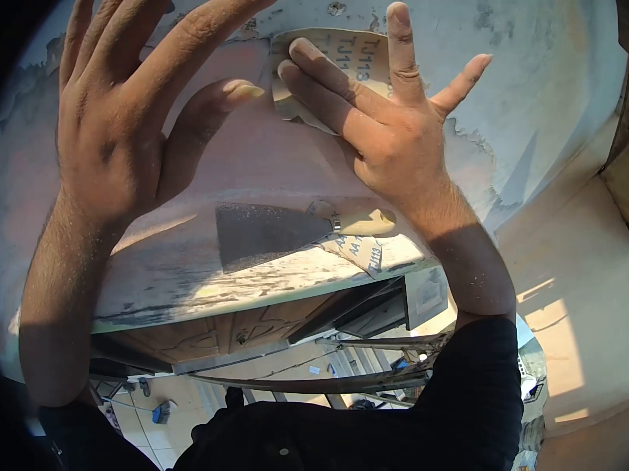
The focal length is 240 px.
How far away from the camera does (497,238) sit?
3.698 ft

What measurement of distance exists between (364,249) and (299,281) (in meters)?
0.09

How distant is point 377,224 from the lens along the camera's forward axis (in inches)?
10.75

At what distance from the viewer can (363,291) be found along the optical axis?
1371 millimetres

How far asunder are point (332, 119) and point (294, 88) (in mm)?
34

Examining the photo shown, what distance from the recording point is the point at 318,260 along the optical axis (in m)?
0.25

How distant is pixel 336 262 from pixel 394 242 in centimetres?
10.5

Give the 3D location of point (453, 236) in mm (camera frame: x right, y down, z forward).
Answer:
(133, 1, 205)

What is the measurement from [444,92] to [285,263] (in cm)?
20.6

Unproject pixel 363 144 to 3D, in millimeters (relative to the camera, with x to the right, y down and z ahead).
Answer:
(31, -61, 149)

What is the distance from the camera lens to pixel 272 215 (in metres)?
0.25

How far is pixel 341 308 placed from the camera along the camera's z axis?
60.84 inches

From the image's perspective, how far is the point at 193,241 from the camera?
20.5 centimetres

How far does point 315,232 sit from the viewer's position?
0.26 meters

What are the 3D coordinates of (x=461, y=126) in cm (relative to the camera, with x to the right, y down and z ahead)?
(18.3, -14.2, 24.3)

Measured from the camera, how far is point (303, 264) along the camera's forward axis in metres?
0.24
